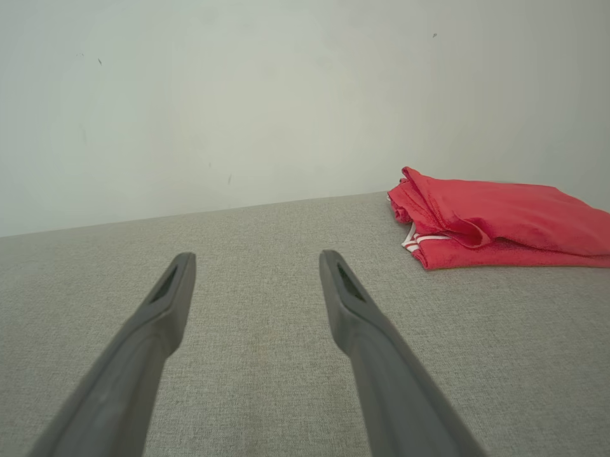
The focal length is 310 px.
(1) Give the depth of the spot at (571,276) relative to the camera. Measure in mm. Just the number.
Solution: 283
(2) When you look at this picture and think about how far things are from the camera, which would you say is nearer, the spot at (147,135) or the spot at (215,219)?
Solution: spot at (215,219)
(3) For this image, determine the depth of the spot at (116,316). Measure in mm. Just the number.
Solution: 258
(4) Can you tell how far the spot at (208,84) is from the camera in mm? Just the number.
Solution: 557
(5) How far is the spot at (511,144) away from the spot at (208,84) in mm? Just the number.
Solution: 571
